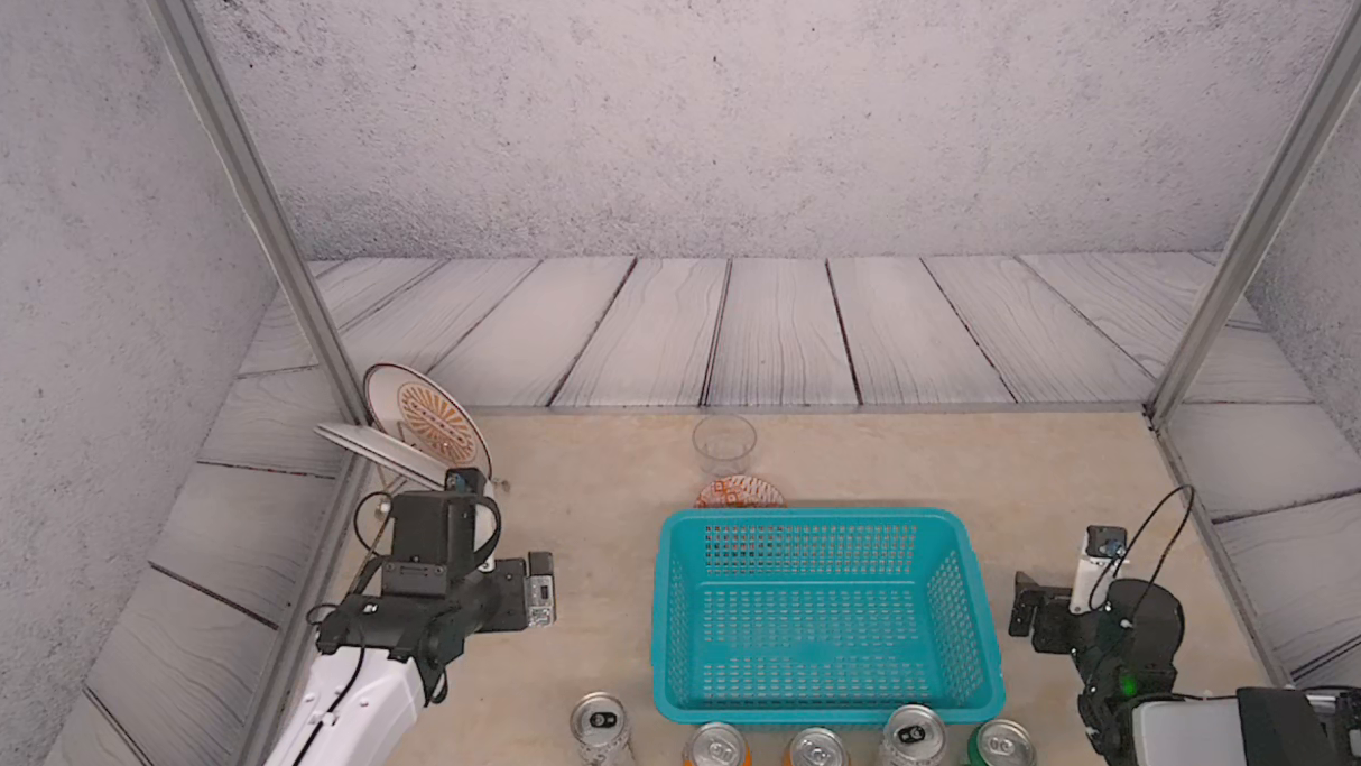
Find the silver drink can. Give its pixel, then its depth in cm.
(603, 730), 78.0 cm
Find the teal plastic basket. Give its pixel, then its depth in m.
(780, 618), 1.020 m
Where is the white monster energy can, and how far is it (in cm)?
(908, 762), 75.9 cm
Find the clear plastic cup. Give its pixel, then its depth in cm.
(723, 444), 115.9 cm
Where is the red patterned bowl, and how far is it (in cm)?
(725, 491), 108.8 cm
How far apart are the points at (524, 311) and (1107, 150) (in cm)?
74.0
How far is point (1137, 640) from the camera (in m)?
0.723
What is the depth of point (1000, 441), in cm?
120.3
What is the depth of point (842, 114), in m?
0.940
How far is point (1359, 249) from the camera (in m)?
0.894
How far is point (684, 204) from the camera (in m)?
1.026
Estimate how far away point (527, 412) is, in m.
1.265
